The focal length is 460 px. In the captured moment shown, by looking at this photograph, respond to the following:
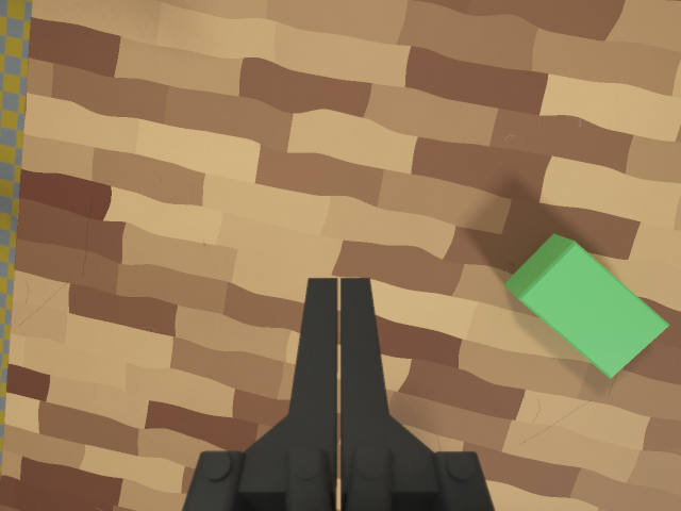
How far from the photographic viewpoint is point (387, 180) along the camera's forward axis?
0.200 metres

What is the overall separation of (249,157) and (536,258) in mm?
131

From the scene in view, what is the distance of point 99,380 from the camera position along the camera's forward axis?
0.231 m

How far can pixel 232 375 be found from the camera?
0.733 ft

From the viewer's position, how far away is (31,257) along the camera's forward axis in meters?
0.223

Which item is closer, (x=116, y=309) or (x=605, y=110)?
(x=605, y=110)

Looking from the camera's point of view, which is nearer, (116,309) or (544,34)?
(544,34)

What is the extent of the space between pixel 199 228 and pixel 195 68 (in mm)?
70

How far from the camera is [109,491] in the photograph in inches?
9.54

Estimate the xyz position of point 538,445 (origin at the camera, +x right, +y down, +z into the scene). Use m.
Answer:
(0.092, 0.088, 0.214)

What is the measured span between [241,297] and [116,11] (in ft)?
0.447

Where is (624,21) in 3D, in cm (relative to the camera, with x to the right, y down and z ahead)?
(11.1, -9.2, 18.1)

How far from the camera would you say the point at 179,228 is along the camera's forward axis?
213mm

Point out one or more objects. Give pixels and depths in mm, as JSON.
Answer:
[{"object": "block", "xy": [585, 305], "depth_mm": 177}]

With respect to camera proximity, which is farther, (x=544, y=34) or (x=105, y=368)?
(x=105, y=368)

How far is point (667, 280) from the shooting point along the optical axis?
0.642 feet

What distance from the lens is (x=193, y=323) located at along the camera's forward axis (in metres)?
0.221
